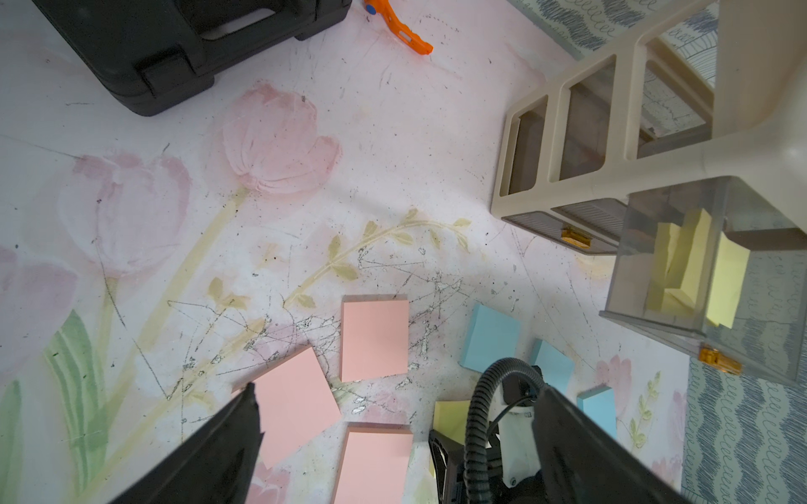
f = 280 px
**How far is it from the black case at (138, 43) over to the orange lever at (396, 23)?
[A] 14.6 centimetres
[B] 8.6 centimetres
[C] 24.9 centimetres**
C

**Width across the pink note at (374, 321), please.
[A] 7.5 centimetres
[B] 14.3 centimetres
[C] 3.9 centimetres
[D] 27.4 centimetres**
A

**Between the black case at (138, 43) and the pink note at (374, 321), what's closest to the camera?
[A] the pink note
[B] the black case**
B

